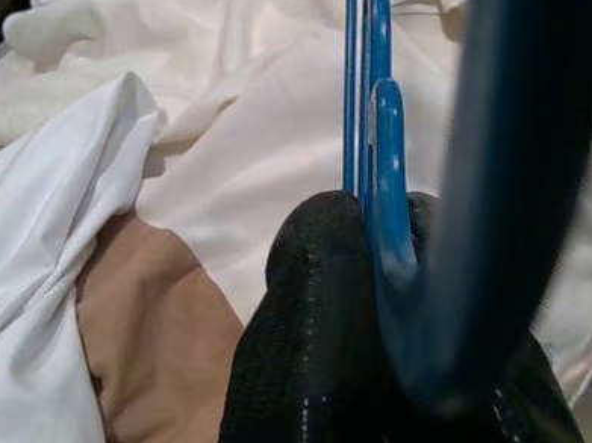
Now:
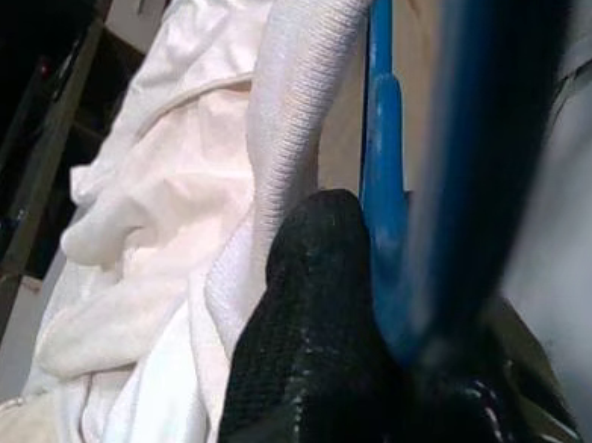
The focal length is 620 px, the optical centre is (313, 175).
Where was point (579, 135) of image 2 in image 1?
hidden
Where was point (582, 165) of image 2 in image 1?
hidden
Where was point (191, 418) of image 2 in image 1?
[71, 184]
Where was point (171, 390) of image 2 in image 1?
[63, 155]
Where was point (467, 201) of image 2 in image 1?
on the gripper
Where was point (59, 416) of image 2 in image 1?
out of view
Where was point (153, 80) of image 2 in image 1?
out of view
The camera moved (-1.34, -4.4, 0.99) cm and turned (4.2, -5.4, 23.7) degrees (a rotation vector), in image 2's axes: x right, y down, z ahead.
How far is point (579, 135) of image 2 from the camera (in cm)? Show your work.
Same point in image 1: hidden, so can't triangulate
Estimated depth: about 26.9 cm
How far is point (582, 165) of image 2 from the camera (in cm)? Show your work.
Same point in image 1: hidden, so can't triangulate
Estimated depth: about 26.2 cm
